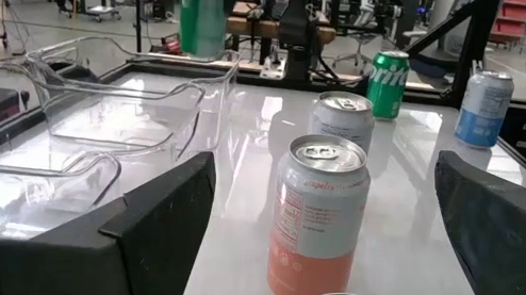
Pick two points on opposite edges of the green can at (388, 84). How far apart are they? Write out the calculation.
Real size ≈ 6.4 cm
Endpoints: (370, 80), (404, 88)
Size in pixels = sqrt((404 - 370)^2 + (88 - 80)^2) = 35 px
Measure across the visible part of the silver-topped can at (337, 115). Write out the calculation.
Real size ≈ 6.2 cm
Endpoints: (314, 107), (372, 127)
Size in pixels = sqrt((372 - 314)^2 + (127 - 107)^2) = 61 px
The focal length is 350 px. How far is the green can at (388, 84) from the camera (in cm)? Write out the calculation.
Distance from the camera = focal length * real size / size in pixels = 350 * 6.4 / 35 = 64.0 cm
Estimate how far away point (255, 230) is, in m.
0.34
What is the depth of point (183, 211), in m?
0.08
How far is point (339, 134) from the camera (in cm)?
32.6
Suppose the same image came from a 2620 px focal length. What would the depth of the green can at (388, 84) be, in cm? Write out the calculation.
Distance from the camera = focal length * real size / size in pixels = 2620 * 6.4 / 35 = 479.1 cm
